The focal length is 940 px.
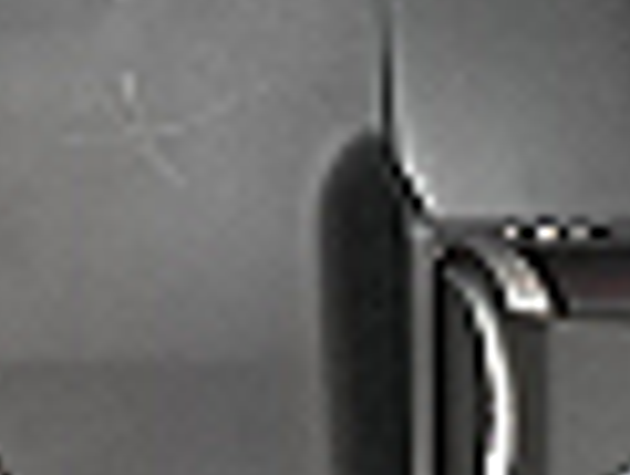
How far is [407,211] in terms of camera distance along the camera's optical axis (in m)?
0.397

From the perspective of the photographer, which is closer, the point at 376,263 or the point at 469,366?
the point at 469,366

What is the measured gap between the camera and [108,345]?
1.307 feet

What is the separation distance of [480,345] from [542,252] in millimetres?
47

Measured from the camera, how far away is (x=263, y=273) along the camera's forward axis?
1.352 ft

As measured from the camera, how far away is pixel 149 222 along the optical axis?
1.344 ft

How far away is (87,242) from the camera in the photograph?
1.326 feet

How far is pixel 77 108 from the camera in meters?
0.412

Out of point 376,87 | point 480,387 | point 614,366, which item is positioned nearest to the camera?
point 614,366

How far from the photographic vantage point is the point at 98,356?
0.397 meters

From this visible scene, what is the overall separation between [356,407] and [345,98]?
5.59 inches

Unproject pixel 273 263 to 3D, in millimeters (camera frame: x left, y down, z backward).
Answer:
(17, 11, -414)

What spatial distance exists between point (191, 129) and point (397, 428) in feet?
0.523

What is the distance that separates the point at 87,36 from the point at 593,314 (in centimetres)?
24.6

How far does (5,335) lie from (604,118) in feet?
1.069

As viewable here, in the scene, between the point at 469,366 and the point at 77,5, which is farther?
the point at 77,5

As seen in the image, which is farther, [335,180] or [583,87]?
[583,87]

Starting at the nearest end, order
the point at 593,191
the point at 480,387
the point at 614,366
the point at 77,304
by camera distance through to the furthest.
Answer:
the point at 614,366, the point at 480,387, the point at 77,304, the point at 593,191

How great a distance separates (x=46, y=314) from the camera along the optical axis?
0.397m

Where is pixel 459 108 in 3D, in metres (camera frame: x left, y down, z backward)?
(-0.077, -0.068, -0.488)

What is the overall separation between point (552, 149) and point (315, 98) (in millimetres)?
144

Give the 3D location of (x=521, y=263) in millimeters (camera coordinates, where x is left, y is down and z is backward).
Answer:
(-82, 10, -365)

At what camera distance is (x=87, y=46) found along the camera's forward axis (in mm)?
417
